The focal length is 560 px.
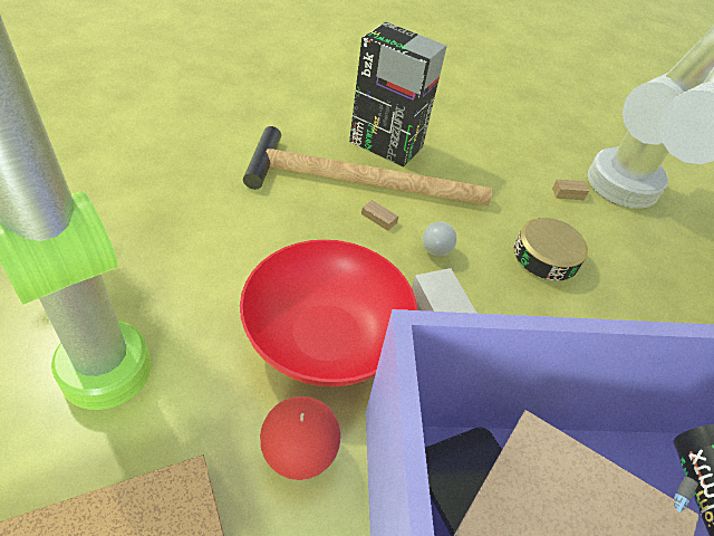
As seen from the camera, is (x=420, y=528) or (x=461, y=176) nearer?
(x=420, y=528)

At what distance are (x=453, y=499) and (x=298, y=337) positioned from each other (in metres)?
0.235

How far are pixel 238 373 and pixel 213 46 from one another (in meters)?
0.662

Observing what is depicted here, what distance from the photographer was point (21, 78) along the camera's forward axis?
346mm

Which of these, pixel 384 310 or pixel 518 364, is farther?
pixel 384 310

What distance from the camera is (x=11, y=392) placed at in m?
0.530

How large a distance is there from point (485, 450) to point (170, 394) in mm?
301

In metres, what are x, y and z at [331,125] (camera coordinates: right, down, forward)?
(-0.039, -0.220, 0.870)

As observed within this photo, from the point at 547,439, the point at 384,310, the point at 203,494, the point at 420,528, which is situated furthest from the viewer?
the point at 384,310

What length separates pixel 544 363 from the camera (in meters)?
0.468

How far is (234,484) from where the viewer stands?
49.7 cm

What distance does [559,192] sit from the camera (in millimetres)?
804

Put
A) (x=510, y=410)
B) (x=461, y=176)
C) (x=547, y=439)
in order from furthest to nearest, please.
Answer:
(x=461, y=176), (x=510, y=410), (x=547, y=439)

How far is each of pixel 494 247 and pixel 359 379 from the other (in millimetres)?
304

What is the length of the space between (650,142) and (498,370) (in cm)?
45.3

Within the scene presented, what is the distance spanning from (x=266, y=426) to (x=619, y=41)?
112.0 cm

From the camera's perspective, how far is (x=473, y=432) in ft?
1.613

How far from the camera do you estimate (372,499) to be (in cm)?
48.1

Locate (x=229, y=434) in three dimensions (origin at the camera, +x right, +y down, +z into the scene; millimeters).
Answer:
(-119, 156, 526)

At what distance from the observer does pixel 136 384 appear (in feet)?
1.744

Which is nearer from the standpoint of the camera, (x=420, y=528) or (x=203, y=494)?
(x=420, y=528)

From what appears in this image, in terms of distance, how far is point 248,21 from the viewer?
106.2 centimetres

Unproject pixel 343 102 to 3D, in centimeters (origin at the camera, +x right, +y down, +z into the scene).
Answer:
(-2.3, -27.0, 91.7)
